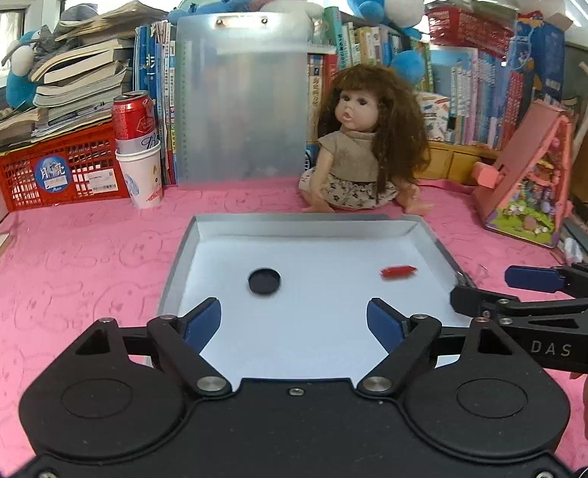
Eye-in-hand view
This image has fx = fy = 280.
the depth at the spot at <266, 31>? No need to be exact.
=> Somewhere near 37 centimetres.
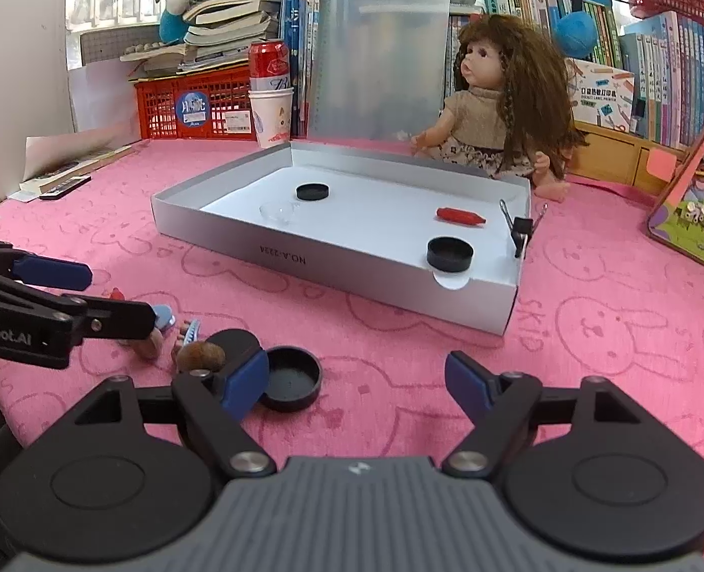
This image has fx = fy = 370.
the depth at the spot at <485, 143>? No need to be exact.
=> Somewhere near 43 centimetres.
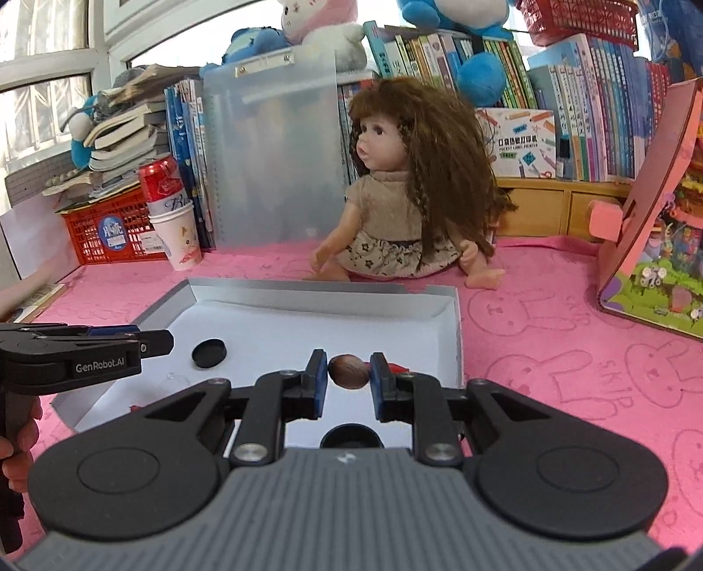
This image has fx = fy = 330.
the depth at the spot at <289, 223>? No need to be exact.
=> Somewhere near 47 centimetres.
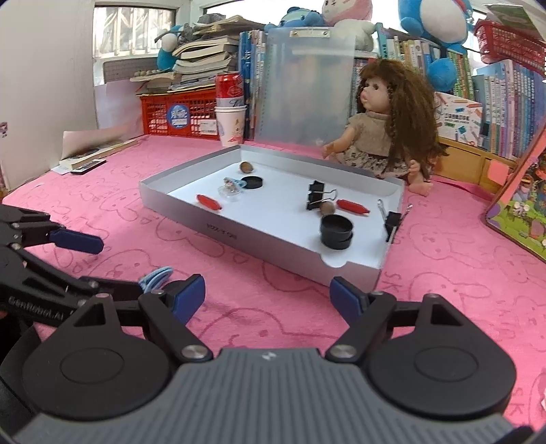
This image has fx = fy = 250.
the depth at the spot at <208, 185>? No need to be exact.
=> Somewhere near 37 centimetres.
